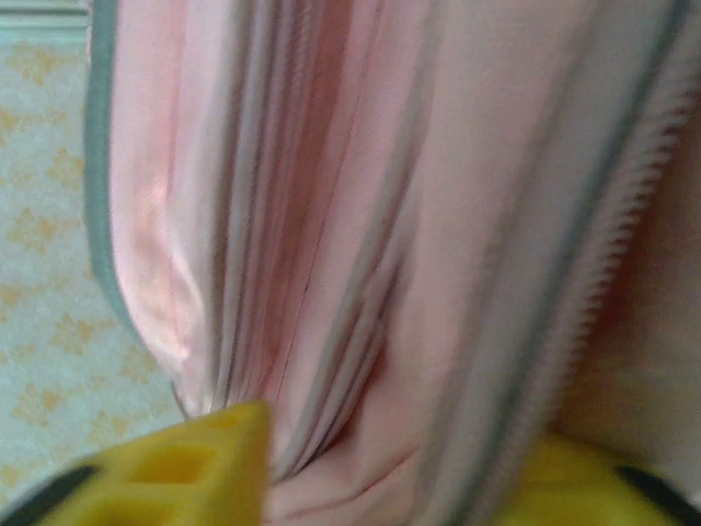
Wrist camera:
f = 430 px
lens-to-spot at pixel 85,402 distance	57.0 centimeters
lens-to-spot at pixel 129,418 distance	59.8 centimeters
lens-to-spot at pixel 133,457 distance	6.6 centimeters
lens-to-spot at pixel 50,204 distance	55.9 centimeters
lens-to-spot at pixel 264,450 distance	8.0 centimeters
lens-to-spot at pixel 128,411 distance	59.7 centimeters
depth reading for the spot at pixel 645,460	7.0 centimeters
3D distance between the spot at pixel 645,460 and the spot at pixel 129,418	66.9 centimeters
